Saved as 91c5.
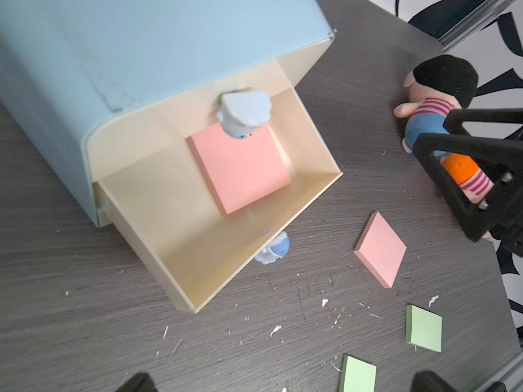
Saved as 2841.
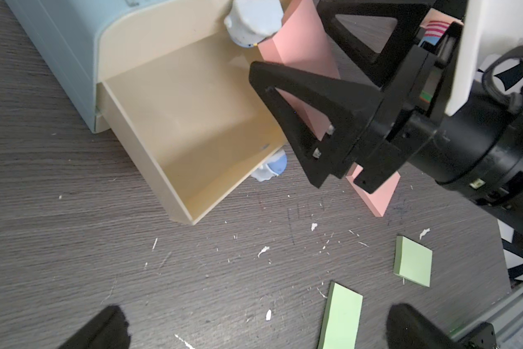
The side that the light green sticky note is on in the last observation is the right.
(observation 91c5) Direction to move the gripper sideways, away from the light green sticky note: left.
